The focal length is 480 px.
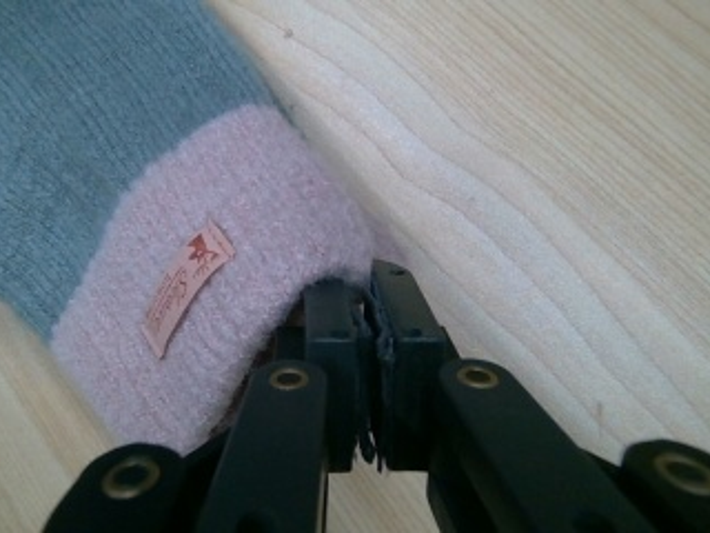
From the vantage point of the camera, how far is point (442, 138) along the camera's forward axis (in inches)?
6.72

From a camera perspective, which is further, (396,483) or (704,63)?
(704,63)

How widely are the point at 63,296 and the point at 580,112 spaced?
176mm

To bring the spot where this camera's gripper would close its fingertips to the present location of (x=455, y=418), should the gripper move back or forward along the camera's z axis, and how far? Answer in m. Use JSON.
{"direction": "back", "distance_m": 0.048}

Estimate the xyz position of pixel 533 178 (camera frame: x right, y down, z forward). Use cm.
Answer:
(6.0, -3.0, 16.8)

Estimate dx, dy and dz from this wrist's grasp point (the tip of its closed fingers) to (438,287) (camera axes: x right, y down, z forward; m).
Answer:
(0.027, 0.000, 0.046)

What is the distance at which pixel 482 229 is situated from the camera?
0.164 metres

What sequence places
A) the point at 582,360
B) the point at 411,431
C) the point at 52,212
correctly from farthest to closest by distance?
the point at 582,360 → the point at 52,212 → the point at 411,431

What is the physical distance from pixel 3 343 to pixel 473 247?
0.159m

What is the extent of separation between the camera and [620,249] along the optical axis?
164 millimetres

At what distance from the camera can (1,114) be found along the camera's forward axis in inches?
5.33

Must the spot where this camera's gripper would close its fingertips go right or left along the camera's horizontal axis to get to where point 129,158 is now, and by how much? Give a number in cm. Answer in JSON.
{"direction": "left", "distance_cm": 6.4}

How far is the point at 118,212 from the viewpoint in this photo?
0.128 m

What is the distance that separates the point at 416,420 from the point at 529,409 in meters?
0.018

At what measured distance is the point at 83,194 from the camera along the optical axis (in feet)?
0.431

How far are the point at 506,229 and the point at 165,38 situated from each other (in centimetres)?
12.8

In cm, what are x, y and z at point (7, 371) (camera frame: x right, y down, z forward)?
(-11.4, 3.5, 14.8)

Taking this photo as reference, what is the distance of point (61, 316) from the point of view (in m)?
0.124

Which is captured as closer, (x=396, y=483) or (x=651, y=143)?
(x=396, y=483)

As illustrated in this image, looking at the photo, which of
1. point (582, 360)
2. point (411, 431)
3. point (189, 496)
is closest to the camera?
point (189, 496)

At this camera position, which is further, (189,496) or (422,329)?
(422,329)

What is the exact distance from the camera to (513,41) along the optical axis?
0.180 m

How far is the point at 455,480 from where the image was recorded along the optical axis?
6.8 cm

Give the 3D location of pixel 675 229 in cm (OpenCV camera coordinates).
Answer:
(10.4, -1.2, 16.6)

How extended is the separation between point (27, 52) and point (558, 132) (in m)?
0.177

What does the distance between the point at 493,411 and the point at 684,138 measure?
0.157 metres

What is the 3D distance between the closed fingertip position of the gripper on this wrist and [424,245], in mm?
56
